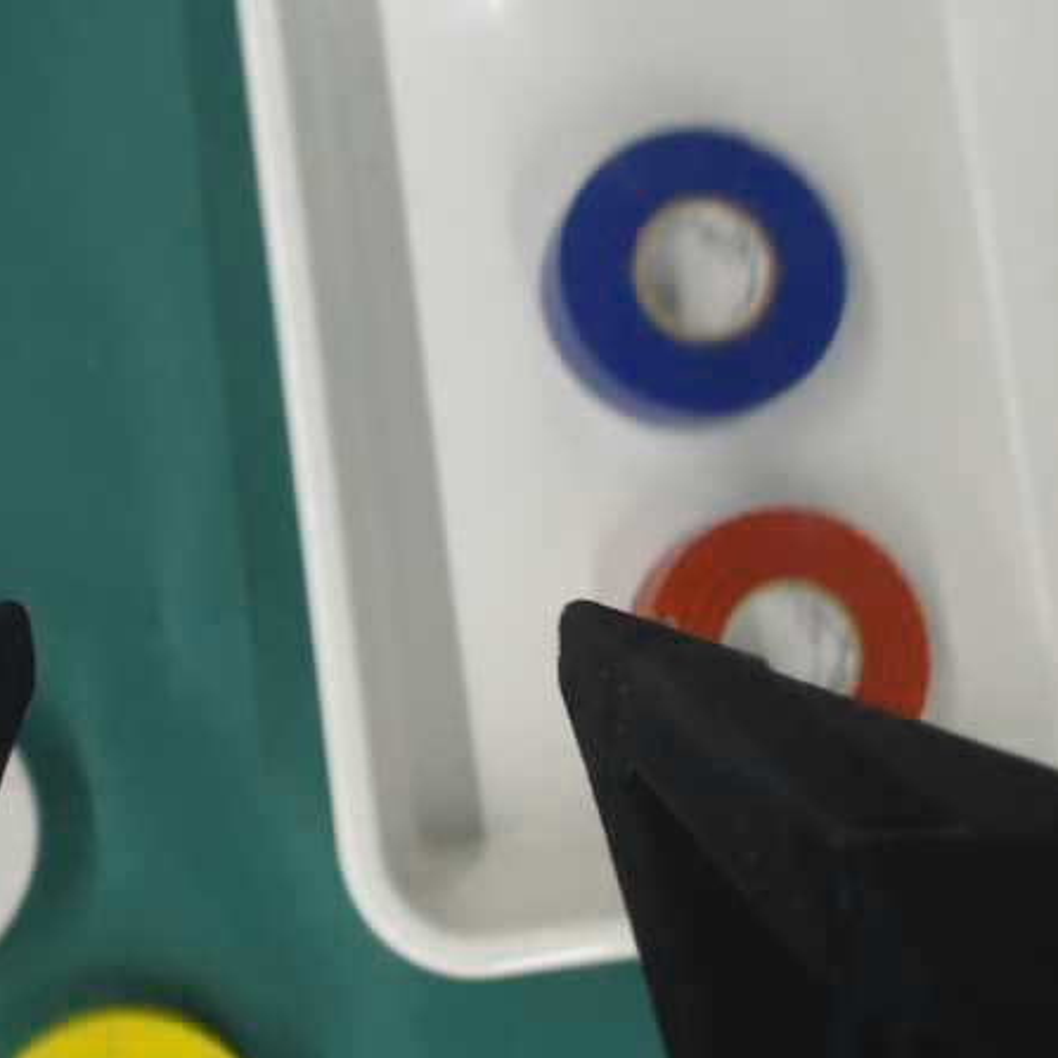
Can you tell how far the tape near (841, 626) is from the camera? Approximately 38.2 cm
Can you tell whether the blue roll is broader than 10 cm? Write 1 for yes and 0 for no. 0
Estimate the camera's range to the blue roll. Approximately 38.0 cm
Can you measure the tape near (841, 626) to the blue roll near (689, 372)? Approximately 7.3 cm
